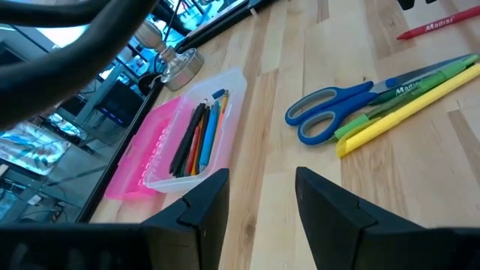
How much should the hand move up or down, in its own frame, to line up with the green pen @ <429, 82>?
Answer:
Up: 27 millimeters
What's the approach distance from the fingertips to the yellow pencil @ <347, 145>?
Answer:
Around 117 millimeters
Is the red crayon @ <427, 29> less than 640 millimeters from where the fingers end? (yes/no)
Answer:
Yes
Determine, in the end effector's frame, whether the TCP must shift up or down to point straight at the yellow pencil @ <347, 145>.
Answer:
Down
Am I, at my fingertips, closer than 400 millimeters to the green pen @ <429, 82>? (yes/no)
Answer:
Yes
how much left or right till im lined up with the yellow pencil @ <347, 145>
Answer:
Right: 90 millimeters
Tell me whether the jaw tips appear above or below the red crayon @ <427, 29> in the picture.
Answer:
Below
